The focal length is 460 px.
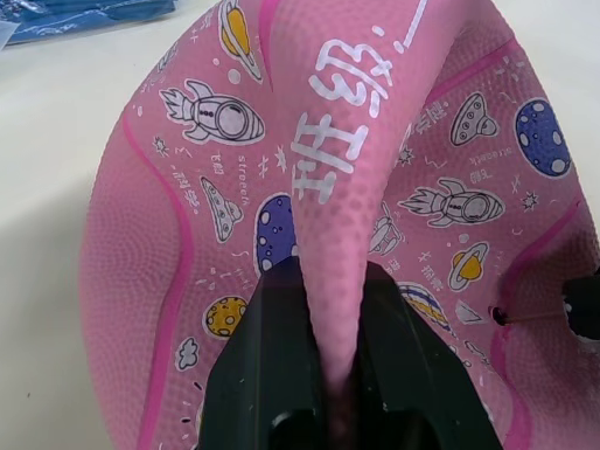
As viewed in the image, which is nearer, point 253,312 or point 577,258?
point 253,312

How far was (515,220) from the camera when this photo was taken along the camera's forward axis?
0.14 m

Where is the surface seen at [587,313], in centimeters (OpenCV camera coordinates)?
(7.7, 2.4, 12.5)

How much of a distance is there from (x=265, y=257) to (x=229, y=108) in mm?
39

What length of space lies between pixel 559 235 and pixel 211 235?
102mm

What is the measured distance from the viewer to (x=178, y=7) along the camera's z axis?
16.23 inches

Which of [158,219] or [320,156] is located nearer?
[320,156]

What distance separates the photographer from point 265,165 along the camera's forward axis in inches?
4.60

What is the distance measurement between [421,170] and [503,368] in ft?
0.20

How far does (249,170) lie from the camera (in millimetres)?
119

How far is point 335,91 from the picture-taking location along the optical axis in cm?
6.7

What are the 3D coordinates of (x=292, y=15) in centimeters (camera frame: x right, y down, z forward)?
(-0.1, -3.6, 7.7)

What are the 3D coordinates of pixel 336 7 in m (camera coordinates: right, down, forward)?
(0.006, -0.036, 0.076)

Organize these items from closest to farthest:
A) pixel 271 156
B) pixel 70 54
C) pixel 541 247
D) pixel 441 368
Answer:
pixel 441 368 < pixel 271 156 < pixel 541 247 < pixel 70 54

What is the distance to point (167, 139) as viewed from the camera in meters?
0.12

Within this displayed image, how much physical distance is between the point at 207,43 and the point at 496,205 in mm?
95

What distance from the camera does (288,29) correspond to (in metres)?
0.08

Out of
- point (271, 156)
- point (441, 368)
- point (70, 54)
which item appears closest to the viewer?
point (441, 368)

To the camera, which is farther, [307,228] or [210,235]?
[210,235]

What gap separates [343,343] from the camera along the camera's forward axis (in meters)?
0.06

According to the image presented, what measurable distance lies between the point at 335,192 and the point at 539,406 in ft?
0.33

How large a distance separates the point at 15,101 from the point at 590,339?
345 millimetres

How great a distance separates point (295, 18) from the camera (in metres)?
0.08
